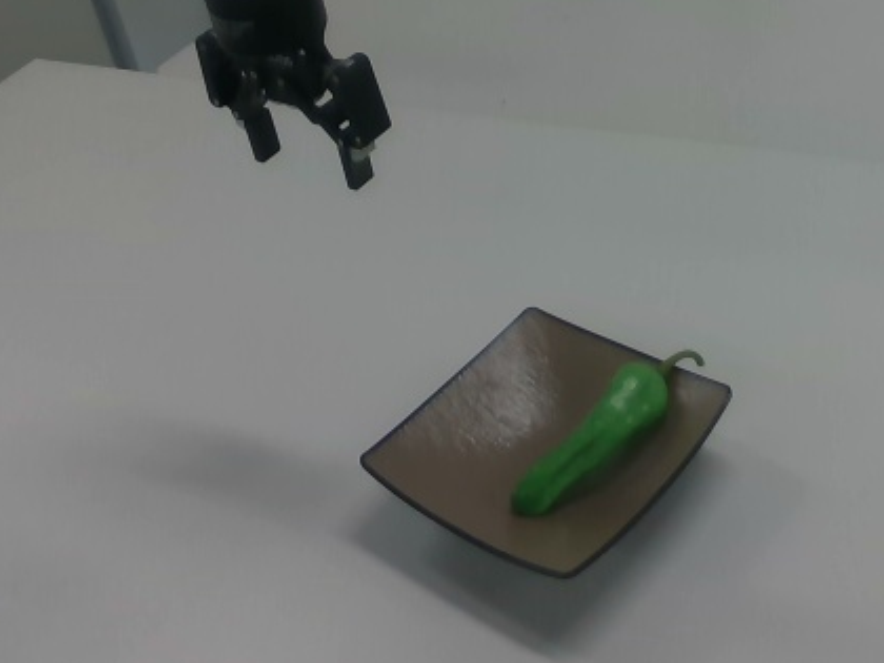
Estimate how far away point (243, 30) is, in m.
0.832
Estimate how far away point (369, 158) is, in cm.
90.2
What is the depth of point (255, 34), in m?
0.833
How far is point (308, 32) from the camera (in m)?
0.849
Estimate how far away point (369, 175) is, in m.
0.908
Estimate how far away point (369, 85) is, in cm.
86.3
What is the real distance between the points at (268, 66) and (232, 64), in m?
0.061
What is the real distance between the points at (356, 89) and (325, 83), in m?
0.039
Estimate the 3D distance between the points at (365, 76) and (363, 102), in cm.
1.7
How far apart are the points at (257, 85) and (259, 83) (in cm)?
0.2
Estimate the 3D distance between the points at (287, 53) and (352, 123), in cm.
6.4
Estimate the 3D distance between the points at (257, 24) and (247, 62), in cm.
6.9
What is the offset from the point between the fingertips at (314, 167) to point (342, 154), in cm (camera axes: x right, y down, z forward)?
2.8, -0.8, -4.8
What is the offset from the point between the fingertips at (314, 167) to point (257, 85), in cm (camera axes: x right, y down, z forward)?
-3.0, -5.6, -4.8
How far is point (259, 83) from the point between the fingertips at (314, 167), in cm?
8.1
